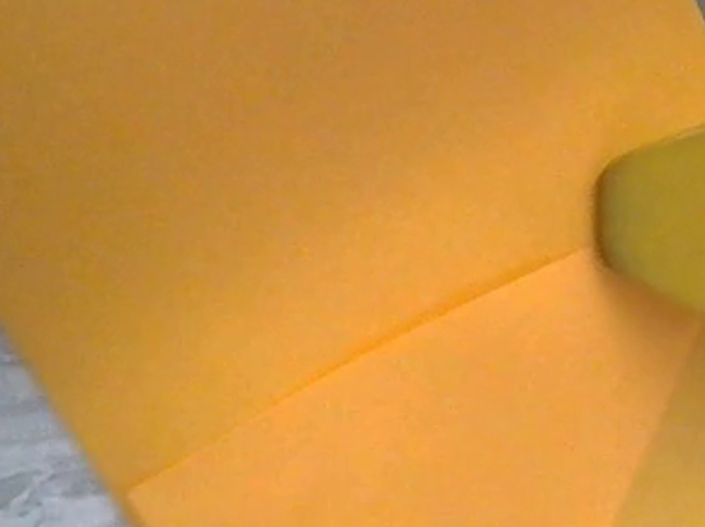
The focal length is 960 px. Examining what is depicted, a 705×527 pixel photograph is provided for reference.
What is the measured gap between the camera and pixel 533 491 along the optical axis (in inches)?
5.41

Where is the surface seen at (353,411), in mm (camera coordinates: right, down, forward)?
(0, 20, 132)

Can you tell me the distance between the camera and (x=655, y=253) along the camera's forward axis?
120 mm

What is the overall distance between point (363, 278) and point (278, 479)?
30 mm

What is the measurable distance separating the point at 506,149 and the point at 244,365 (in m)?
0.046

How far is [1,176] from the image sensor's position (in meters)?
0.116

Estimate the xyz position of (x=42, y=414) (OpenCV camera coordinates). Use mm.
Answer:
(-39, 19, 123)

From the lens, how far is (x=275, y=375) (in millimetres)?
129

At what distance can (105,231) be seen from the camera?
121mm

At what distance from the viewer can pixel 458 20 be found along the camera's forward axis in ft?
0.408

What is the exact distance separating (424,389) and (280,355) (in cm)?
2.0

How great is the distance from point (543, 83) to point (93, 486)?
8.0cm

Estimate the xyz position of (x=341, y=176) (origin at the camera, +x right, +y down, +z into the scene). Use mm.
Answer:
(-1, -12, 126)

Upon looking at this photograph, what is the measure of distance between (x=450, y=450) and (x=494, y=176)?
3.9 cm

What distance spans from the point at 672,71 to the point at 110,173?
7.6 centimetres

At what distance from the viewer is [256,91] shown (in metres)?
0.121

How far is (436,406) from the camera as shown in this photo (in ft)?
0.436

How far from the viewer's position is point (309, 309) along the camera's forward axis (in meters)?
0.128
